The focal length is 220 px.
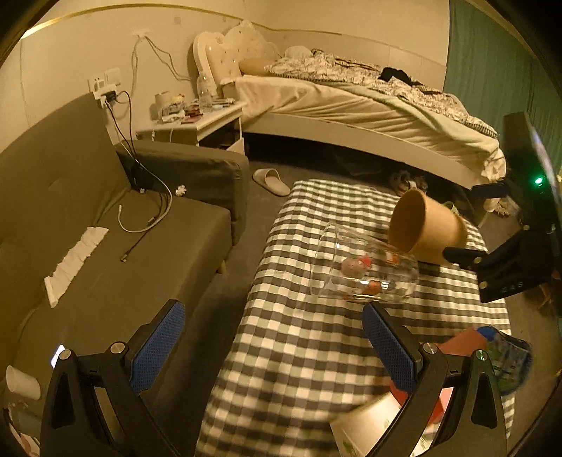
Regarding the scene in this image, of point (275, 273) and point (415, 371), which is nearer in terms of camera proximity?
point (415, 371)

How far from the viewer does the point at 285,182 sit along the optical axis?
125.7 cm

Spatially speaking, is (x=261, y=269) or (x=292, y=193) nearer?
(x=261, y=269)

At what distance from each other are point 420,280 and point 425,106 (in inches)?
48.04

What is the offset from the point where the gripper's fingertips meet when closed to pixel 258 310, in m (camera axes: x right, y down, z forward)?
(-0.014, 0.032, 0.070)

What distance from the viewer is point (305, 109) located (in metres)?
1.045

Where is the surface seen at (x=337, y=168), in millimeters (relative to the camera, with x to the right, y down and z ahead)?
(449, -501, 1405)

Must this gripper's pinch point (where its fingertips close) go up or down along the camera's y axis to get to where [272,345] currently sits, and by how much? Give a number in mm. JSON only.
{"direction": "down", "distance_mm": 58}

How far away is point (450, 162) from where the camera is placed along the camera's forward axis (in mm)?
902

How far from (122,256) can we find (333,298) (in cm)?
55.4

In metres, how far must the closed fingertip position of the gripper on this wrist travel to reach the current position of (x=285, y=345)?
0.076

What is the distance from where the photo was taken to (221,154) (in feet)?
1.928

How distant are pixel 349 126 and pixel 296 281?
3.662 ft

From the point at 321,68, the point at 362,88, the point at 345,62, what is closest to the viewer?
the point at 362,88

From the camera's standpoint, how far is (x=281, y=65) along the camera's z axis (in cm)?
105.0

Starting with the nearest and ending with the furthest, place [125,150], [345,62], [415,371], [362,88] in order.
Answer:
[415,371] → [125,150] → [362,88] → [345,62]

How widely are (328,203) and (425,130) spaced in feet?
3.588

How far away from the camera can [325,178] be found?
1314mm

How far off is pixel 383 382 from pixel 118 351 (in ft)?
0.667

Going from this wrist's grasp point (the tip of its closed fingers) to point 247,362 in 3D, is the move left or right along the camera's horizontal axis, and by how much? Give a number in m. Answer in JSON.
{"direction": "left", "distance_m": 0.022}

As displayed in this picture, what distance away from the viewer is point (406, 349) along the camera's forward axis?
0.210 ft

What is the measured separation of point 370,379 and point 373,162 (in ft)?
4.896

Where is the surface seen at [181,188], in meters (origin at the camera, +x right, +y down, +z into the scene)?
(-0.304, -0.173, 0.663)

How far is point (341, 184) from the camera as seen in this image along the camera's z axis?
1.167 ft

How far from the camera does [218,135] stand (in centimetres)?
102.5

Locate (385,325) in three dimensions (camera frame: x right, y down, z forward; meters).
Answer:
(0.051, 0.038, 0.083)

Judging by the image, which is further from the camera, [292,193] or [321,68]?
[321,68]
